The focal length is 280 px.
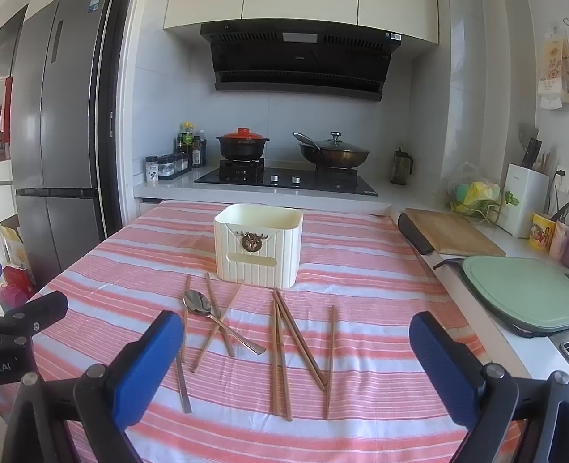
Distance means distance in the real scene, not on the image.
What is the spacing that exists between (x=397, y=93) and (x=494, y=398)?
1589 millimetres

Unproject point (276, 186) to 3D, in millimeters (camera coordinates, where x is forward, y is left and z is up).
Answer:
(1058, 31, 174)

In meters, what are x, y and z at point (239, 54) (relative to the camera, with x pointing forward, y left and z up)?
(1.133, 0.230, 0.862)

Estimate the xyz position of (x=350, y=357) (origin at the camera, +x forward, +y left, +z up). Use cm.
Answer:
(35.9, -9.3, -18.3)

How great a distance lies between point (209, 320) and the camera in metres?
0.422

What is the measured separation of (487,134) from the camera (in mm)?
843

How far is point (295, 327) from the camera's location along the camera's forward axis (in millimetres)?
418

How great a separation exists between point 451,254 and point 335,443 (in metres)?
0.491

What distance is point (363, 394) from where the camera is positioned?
0.296 m

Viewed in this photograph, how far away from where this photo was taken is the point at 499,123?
75.4 centimetres

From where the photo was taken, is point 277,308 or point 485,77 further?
point 485,77

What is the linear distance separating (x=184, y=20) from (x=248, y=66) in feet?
1.349

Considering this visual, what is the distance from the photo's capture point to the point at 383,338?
39.6 centimetres

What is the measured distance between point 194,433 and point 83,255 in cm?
123.4

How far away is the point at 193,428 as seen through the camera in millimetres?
235

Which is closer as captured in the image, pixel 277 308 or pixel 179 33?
pixel 277 308

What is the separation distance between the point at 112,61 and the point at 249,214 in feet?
2.807

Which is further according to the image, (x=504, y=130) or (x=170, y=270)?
(x=504, y=130)

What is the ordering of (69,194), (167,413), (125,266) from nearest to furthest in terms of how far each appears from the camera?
1. (167,413)
2. (125,266)
3. (69,194)

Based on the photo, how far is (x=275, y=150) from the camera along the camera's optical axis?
4.835 ft

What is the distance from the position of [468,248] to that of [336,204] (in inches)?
19.77

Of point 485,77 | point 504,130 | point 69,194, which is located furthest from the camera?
point 69,194

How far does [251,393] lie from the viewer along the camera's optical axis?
0.968 feet
